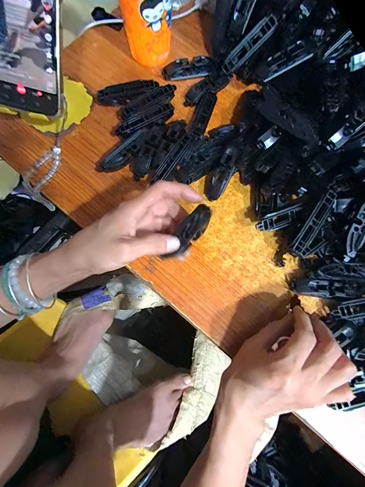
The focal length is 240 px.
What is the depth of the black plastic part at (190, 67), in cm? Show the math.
Opposite edges: (161, 72), (212, 65)
Physical span ≈ 7.3 cm
Apparent span = sqrt((212 - 161)^2 + (72 - 65)^2) = 51 px
Distance from the camera = focal length * physical span / apparent span = 240 * 7.3 / 51 = 34.4 cm
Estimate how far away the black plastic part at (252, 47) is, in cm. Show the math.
Opposite edges: (276, 17), (223, 72)
Physical span ≈ 9.9 cm
Apparent span = sqrt((276 - 223)^2 + (72 - 17)^2) = 76 px
Distance from the camera = focal length * physical span / apparent span = 240 * 9.9 / 76 = 31.3 cm
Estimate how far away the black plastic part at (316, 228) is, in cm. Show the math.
Opposite edges: (336, 192), (294, 256)
Physical span ≈ 8.3 cm
Apparent span = sqrt((336 - 294)^2 + (256 - 192)^2) = 77 px
Distance from the camera = focal length * physical span / apparent span = 240 * 8.3 / 77 = 25.9 cm
